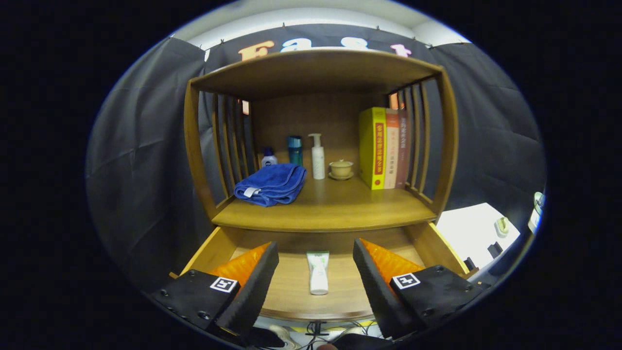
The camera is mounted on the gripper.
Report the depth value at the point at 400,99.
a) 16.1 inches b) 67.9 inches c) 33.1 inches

a)

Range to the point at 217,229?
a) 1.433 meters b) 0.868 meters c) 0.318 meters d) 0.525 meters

c)

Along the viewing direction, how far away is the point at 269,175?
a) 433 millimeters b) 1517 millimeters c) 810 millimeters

a)

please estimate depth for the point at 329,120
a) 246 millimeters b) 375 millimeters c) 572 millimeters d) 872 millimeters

c)

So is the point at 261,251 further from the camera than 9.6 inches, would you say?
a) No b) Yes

a)

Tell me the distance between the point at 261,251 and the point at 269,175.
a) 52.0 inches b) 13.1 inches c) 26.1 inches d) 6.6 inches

b)

